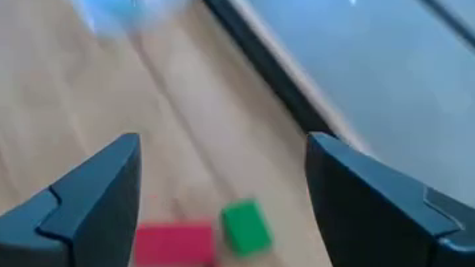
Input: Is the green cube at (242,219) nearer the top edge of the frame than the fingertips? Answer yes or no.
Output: No.
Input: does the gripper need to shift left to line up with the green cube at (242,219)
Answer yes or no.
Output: no
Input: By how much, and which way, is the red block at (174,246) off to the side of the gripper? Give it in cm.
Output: It's 2.1 cm to the left.
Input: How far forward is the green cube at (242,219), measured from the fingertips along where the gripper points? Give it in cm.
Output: About 18.0 cm.
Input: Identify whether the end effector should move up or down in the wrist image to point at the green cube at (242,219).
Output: That's a move down.
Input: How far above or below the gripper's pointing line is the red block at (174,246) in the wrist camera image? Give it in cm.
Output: Move 18.3 cm down.
